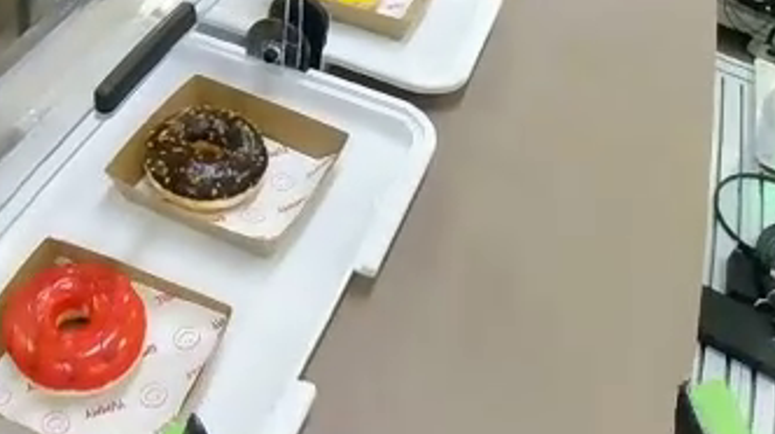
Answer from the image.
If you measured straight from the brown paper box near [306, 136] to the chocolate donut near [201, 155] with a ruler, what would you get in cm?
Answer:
9.0cm
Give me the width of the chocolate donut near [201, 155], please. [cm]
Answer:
9.3cm
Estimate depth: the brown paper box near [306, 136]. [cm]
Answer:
66.6cm
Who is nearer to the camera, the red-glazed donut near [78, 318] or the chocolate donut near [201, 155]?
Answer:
The red-glazed donut
